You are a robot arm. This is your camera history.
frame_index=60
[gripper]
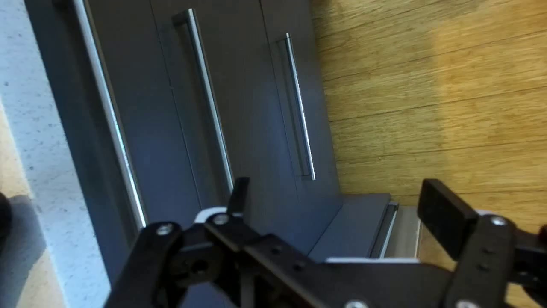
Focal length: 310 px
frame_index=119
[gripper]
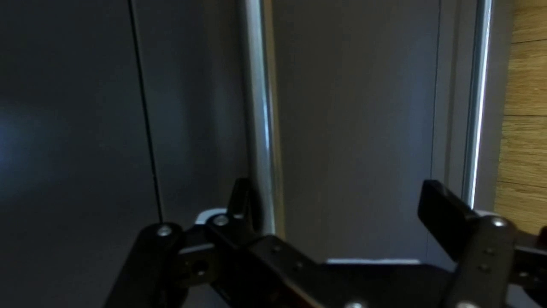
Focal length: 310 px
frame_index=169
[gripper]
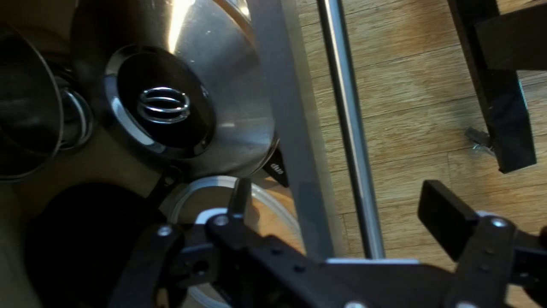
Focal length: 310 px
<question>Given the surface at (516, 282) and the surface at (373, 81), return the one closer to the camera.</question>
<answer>The surface at (516, 282).</answer>
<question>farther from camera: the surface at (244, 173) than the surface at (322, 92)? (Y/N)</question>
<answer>N.</answer>
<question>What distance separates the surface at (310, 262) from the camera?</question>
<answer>87 millimetres.</answer>
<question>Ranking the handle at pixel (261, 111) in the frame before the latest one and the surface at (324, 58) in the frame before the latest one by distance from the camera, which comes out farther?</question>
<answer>The surface at (324, 58) in the frame before the latest one.</answer>
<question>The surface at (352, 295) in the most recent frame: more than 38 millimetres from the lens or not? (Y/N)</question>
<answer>Y.</answer>
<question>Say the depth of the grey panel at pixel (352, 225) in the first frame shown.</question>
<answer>844 millimetres.</answer>
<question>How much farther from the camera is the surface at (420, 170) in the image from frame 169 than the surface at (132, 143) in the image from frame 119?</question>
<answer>755 millimetres.</answer>
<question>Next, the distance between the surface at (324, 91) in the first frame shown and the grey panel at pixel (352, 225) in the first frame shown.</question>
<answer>413 millimetres.</answer>
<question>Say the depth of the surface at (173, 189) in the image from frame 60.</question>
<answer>394 millimetres.</answer>
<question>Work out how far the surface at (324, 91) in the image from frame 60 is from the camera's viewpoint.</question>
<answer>980 millimetres.</answer>
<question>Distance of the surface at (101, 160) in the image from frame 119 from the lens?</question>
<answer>121 millimetres.</answer>
